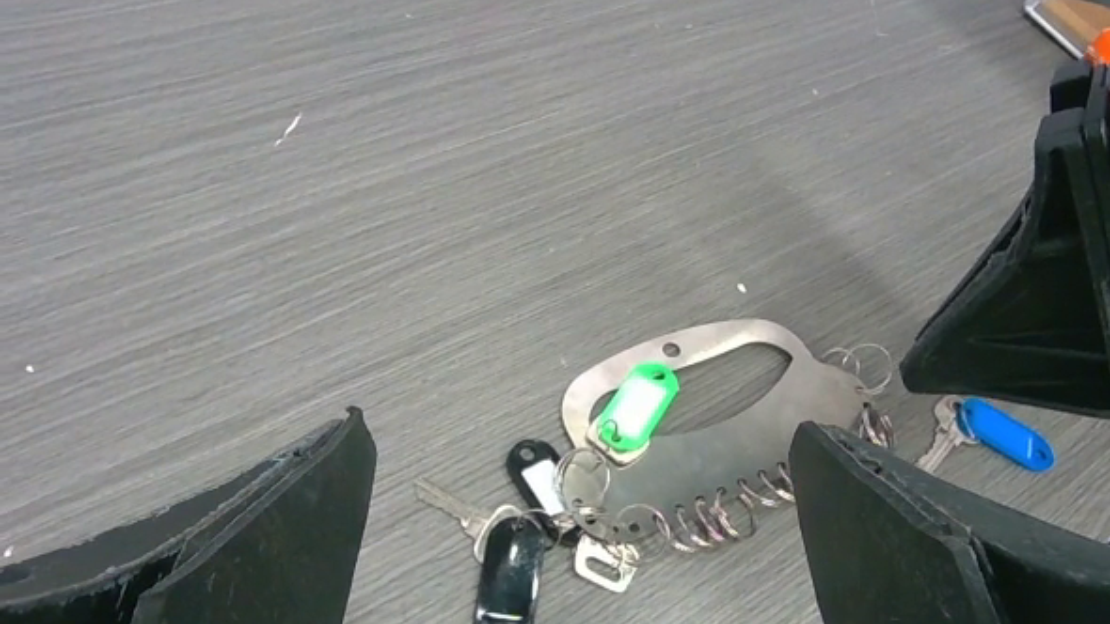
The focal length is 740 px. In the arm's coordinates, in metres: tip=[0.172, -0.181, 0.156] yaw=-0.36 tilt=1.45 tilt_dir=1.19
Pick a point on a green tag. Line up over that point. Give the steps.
Green tag: pixel (636, 406)
Where the gripper would land: (523, 614)
Offset right in the picture ≈ 0.042 m
Offset up in the picture ≈ 0.086 m
Picture right, in the arm's axes = (cos(yaw), sin(yaw)) = (cos(-0.36), sin(-0.36)) = (0.936, -0.352)
Picture up, in the arm's axes = (-sin(yaw), cos(yaw)) = (0.352, 0.936)
Move = offset right · picture right + offset up · picture up = 0.042 · (0.936, -0.352) + 0.086 · (0.352, 0.936) = (0.070, 0.066) m
New position = tip + move = (0.172, -0.181) + (0.070, 0.066) = (0.242, -0.115) m
Length of the move = √(0.070² + 0.066²) = 0.096 m
Lined up before the move (within 0.02 m)? 0.096 ≥ 0.02, so no
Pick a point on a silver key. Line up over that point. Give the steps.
Silver key: pixel (951, 435)
Where the gripper would land: (523, 614)
Offset right in the picture ≈ 0.194 m
Offset up in the picture ≈ 0.088 m
Picture right, in the arm's axes = (cos(yaw), sin(yaw)) = (cos(-0.36), sin(-0.36)) = (0.936, -0.352)
Picture up, in the arm's axes = (-sin(yaw), cos(yaw)) = (0.352, 0.936)
Move = offset right · picture right + offset up · picture up = 0.194 · (0.936, -0.352) + 0.088 · (0.352, 0.936) = (0.213, 0.014) m
New position = tip + move = (0.172, -0.181) + (0.213, 0.014) = (0.385, -0.167) m
Length of the move = √(0.213² + 0.014²) = 0.213 m
Lined up before the move (within 0.02 m)? 0.213 ≥ 0.02, so no
